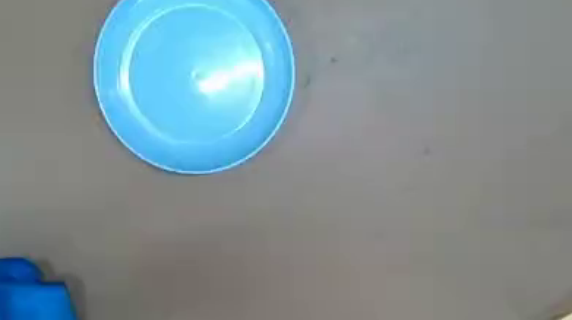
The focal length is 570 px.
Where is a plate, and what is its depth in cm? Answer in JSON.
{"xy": [195, 56], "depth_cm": 56.8}
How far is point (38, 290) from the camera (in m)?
0.578
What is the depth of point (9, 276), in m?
0.587
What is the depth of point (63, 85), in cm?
57.7
